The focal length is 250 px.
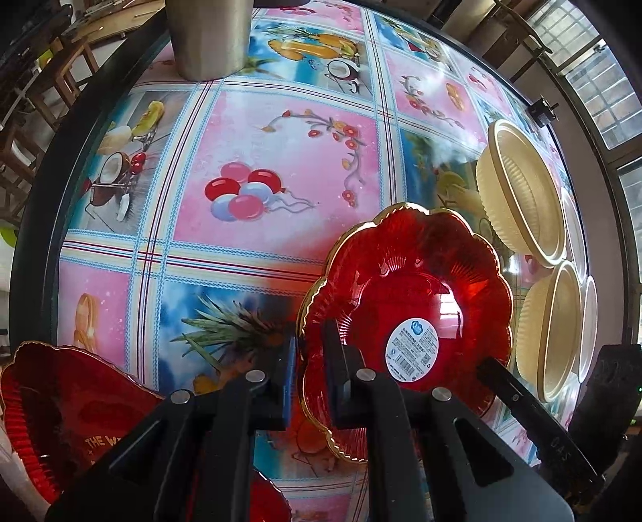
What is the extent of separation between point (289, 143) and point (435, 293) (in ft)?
0.453

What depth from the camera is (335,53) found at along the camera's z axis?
0.177 metres

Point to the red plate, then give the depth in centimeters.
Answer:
[409,313], 14.4 centimeters

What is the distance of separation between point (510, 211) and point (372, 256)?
113 mm

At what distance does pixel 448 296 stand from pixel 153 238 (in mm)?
191

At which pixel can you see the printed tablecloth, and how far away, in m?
[249, 133], 0.143 m

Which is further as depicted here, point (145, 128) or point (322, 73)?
point (322, 73)

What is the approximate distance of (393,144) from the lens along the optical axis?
0.166 m

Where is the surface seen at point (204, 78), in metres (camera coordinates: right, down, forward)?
(-0.081, -0.143, 0.140)

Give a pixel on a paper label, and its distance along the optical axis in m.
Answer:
[413,347], 0.141 m

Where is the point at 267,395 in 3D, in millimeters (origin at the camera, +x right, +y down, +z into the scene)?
(-13, 42, 71)

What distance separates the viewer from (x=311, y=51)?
0.561ft

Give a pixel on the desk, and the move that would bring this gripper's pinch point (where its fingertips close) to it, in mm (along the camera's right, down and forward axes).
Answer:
(241, 249), offset (-36, -42, 0)

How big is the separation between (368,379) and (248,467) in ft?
0.156

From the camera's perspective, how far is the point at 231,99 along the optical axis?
14.5cm

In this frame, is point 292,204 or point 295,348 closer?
point 295,348

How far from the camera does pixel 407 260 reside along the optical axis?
0.472 feet

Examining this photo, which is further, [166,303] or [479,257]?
[479,257]

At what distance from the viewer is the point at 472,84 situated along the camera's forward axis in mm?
233

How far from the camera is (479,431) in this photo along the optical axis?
45 mm

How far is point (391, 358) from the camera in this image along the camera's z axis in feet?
0.450
